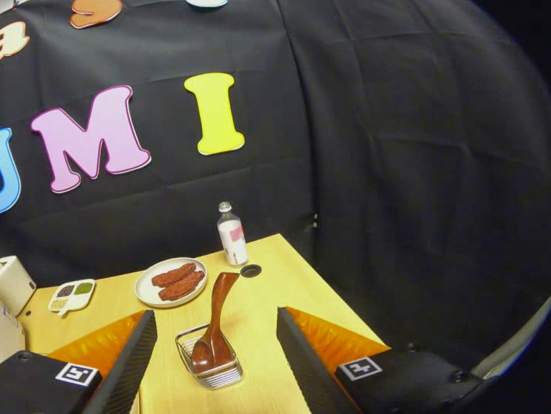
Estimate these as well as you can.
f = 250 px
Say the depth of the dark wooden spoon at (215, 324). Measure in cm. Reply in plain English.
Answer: Its depth is about 29.9 cm.
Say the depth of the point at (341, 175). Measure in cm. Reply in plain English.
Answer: Its depth is about 81.7 cm.
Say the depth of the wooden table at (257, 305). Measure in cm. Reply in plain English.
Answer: Its depth is about 47.3 cm.
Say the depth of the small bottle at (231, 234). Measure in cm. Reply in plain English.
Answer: Its depth is about 56.6 cm.
